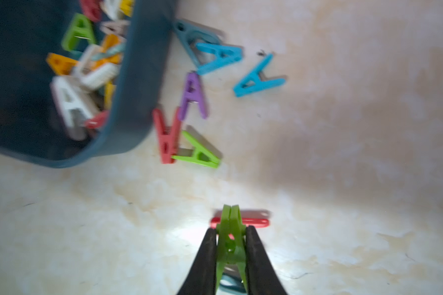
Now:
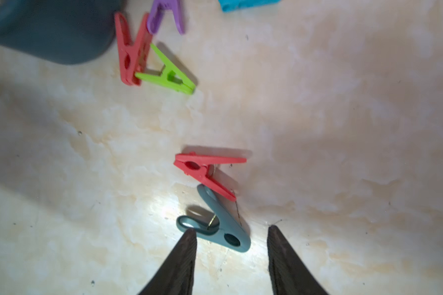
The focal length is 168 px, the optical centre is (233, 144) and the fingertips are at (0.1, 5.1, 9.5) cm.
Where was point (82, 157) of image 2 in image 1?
[133, 224]
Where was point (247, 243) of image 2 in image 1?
out of view
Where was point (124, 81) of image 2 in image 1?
[163, 162]
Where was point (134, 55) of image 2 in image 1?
[170, 141]
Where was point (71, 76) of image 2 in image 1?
[120, 158]
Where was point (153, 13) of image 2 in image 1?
[183, 107]
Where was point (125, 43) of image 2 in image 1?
[162, 132]
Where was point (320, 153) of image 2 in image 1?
[335, 211]
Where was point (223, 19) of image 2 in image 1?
[237, 102]
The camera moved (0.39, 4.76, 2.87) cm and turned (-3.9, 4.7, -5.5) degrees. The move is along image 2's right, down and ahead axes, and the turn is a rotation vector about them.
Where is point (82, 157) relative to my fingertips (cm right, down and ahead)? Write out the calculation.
Match in image 1: (133, 224)
Lens distortion: small, but non-square pixels can throw off triangulation
Estimated depth ≈ 15.2 cm
Right of the camera = (x - centre x) · depth / focal length = (82 - 233) · 15.2 / 168 = -13.7 cm
Down from the camera = (y - centre y) · depth / focal length = (157 - 144) · 15.2 / 168 = 1.2 cm
From the fingertips = (right, down, depth) - fingertips = (-13.7, 1.2, 15.2) - (0.1, 5.1, 9.5) = (-13.8, -3.9, 5.7) cm
Between the fingers? no
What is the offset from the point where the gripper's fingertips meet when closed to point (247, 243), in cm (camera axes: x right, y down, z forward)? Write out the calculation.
Match in image 1: out of view, so can't triangulate
Estimated depth ≈ 12.9 cm
Right of the camera ≈ 1.1 cm
Down from the camera ≈ 7.1 cm
From the fingertips = (right, down, depth) - fingertips = (1.1, 7.1, 12.9) - (0.1, 5.1, 9.5) = (1.0, 2.0, 3.4) cm
Between the fingers? no
